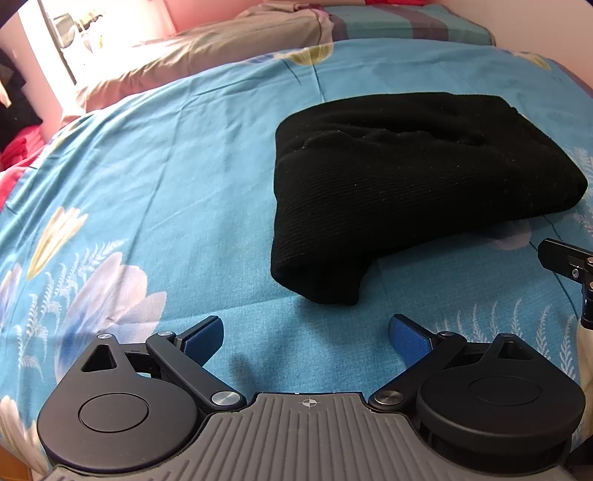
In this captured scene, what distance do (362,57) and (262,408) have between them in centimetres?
50.8

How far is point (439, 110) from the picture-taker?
191mm

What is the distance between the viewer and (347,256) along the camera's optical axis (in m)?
0.15

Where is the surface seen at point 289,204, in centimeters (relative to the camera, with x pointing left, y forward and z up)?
(1.0, 15.8, 2.7)

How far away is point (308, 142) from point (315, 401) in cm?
15.8

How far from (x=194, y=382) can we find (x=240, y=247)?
0.15 m

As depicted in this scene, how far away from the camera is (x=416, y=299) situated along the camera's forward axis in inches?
6.26

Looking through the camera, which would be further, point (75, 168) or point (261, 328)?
point (75, 168)

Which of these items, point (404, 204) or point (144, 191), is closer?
point (404, 204)

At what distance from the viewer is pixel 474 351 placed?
8.5cm

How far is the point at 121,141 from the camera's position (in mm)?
363

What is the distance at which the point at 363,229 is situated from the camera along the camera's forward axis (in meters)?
0.15

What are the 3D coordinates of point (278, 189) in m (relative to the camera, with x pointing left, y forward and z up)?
(0.018, 0.172, 0.039)

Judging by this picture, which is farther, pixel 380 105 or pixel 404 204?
pixel 380 105

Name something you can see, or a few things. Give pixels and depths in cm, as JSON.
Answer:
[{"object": "pants", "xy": [408, 185], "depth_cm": 14.8}, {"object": "bedsheet", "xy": [178, 178], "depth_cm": 29.0}]

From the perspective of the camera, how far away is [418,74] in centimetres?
34.0

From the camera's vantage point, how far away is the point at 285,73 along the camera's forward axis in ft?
1.28

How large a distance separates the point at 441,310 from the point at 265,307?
0.11 meters
